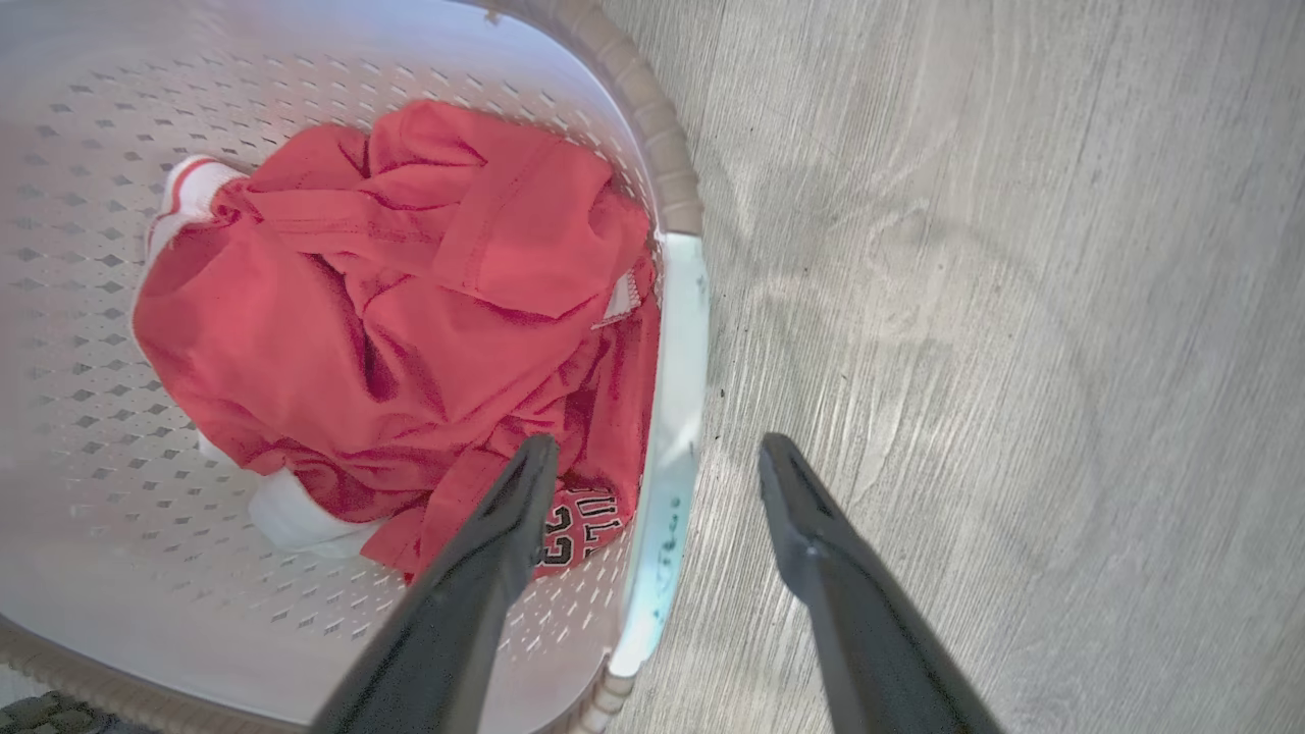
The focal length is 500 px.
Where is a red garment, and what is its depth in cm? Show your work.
Location: (369, 337)
Edge pixels: (369, 557), (422, 102)
Span in the image = √((422 − 369)² + (557 − 102)²) = 458 px
True span ≈ 21.3 cm
Distance = focal length × true span ÷ span in the image = 500 × 21.3 ÷ 458 = 23.3 cm
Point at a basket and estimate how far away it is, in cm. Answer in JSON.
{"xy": [160, 640], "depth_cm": 18.5}
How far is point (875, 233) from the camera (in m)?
0.274
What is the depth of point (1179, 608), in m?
0.274
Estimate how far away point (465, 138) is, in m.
0.207
